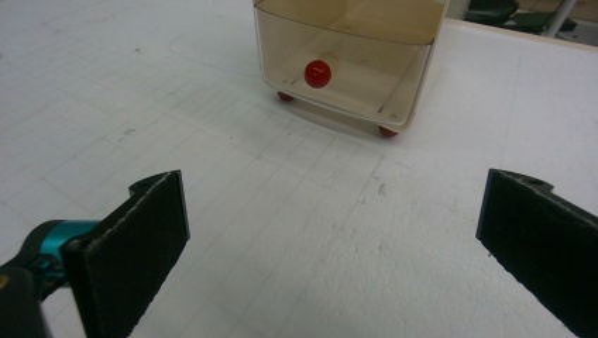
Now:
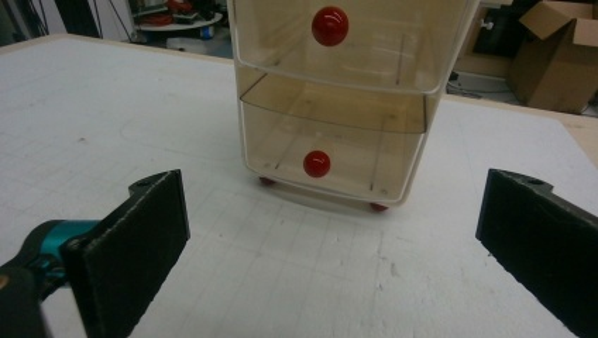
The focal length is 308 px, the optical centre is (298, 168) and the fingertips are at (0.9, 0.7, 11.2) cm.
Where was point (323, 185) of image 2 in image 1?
[328, 101]
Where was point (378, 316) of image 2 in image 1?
[351, 223]
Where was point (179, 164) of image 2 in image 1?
[212, 76]
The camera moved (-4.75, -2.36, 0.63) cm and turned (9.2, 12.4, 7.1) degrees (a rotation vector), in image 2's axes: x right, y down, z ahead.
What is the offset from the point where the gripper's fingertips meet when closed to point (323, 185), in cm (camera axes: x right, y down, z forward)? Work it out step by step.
Same point in image 1: (328, 101)
Lens distortion: small
Corrected for the turn = (328, 101) rotated by (-9.2, -12.4, -7.1) degrees = (256, 152)
Shift in x = 256 − 323 = -67 px
Pixels from centre = 256 − 298 = -42 px
Depth = (focal length × move right − pixels from centre × move ahead) / shift = (308 × (-4.75) − (-42) × 0.63) / (-67) = (-1463 − (-26.46)) / (-67) = -1436.54 / (-67) = 21.4 cm
Right of the camera = (x − centre x) × depth / focal length = (323 − 298) × 21.4 / 308 = 1.7 cm
Down from the camera = (y − centre y) × depth / focal length = (185 − 168) × 21.4 / 308 = 1.2 cm
From the fingertips = (right, down, depth) − fingertips = (1.7, 1.2, 21.4) − (0.9, 0.7, 11.2) = (0.8, 0.5, 10.2) cm
If I closed now, would that point be between the fingertips? no
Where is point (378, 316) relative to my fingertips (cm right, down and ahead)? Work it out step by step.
Same point in image 1: (351, 223)
Lens distortion: small
Corrected for the turn = (351, 223) rotated by (-9.2, -12.4, -7.1) degrees = (294, 272)
Shift in x = 294 − 378 = -84 px
Pixels from centre = 294 − 298 = -4 px
Depth = (focal length × move right − pixels from centre × move ahead) / shift = (308 × (-4.75) − (-4) × 0.63) / (-84) = (-1463 − (-2.52)) / (-84) = -1460.48 / (-84) = 17.4 cm
Right of the camera = (x − centre x) × depth / focal length = (378 − 298) × 17.4 / 308 = 4.5 cm
Down from the camera = (y − centre y) × depth / focal length = (316 − 168) × 17.4 / 308 = 8.4 cm
From the fingertips = (right, down, depth) − fingertips = (4.5, 8.4, 17.4) − (0.9, 0.7, 11.2) = (3.6, 7.7, 6.2) cm
If I closed now, would that point be between the fingertips? no
